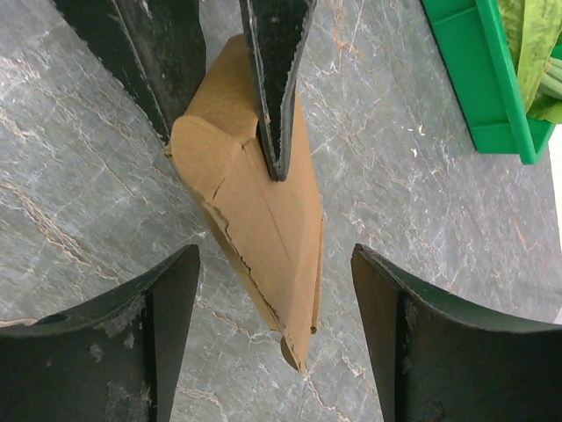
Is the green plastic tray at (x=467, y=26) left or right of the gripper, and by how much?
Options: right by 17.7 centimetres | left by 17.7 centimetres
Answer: right by 17.7 centimetres
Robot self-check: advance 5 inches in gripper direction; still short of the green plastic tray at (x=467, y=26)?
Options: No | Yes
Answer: Yes
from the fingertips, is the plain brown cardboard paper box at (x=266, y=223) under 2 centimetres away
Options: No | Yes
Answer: No
